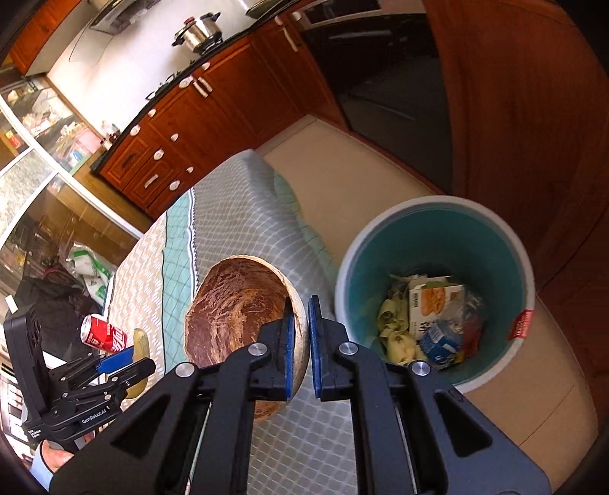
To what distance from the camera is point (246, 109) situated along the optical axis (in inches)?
45.86

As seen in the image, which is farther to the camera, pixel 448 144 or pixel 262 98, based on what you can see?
pixel 262 98

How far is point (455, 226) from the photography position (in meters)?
0.262

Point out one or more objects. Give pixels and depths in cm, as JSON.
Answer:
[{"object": "bin", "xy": [430, 213], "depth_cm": 26.9}]

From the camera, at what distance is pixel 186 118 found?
1.060 meters

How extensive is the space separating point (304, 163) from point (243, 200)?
90.6 centimetres

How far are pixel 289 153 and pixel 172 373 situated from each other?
1376 mm

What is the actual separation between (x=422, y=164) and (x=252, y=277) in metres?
0.693

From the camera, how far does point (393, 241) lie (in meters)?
0.313

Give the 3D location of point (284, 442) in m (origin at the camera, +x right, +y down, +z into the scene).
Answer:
(-0.015, 0.168, 0.147)

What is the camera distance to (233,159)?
47.1 cm

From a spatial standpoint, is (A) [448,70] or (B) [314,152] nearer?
(A) [448,70]

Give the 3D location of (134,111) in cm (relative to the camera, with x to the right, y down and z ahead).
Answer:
(-115.2, -92.6, 110.5)

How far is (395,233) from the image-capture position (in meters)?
0.304

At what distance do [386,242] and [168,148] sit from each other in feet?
4.402

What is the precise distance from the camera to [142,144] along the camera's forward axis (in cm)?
103.3

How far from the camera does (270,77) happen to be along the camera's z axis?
1075mm

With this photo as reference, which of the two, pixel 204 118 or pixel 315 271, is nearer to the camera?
pixel 315 271
